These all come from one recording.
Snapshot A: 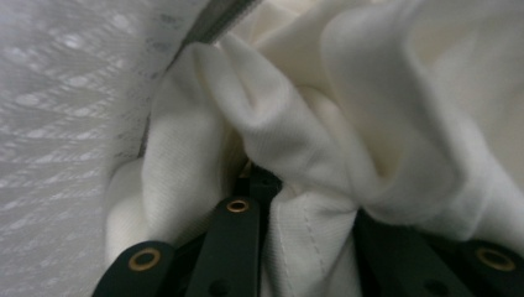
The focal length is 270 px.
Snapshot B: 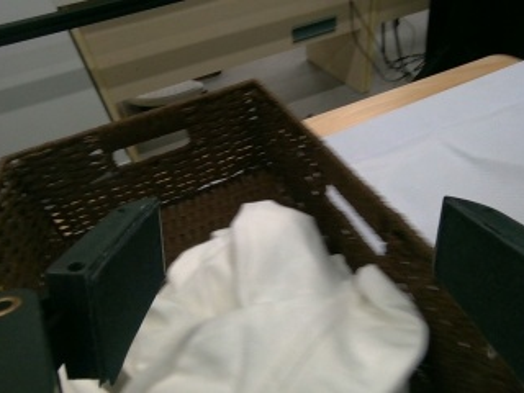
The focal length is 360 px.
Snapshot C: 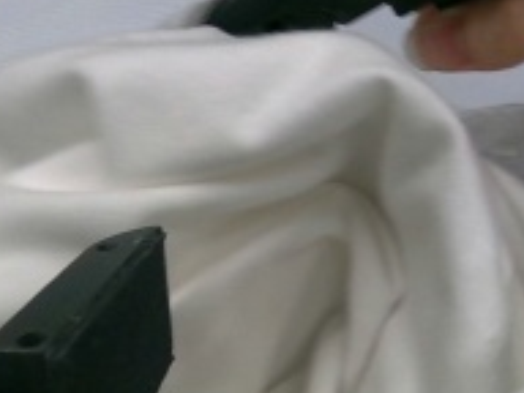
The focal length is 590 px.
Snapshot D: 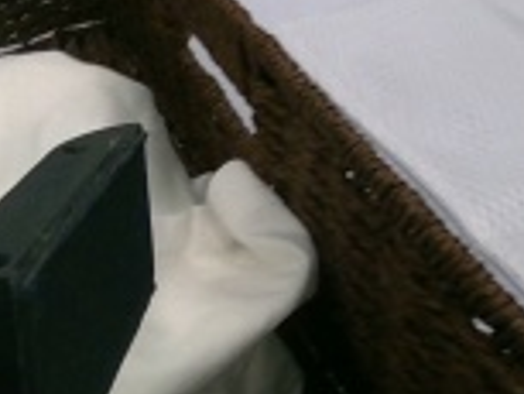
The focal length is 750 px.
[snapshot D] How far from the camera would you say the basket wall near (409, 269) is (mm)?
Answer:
About 176 millimeters.
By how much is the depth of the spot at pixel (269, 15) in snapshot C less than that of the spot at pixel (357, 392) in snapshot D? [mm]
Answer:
77 millimeters.
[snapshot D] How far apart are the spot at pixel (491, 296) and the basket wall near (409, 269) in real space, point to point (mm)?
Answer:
About 29 millimeters.
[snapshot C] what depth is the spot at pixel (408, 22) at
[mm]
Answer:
About 341 millimeters.
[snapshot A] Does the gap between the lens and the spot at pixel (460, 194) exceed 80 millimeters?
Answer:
Nope.
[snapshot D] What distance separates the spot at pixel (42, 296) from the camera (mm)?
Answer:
About 72 millimeters.
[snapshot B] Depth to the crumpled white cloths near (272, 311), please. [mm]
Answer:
About 209 millimeters.
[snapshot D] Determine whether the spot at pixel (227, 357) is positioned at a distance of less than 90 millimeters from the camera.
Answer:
Nope.
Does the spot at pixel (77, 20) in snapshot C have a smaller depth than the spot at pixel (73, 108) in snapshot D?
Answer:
Nope.
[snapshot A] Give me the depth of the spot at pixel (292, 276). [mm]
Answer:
About 67 millimeters.
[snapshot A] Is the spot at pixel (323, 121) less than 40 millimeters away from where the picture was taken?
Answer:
Nope.
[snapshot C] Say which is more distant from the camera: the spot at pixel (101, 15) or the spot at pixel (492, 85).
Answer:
The spot at pixel (101, 15).
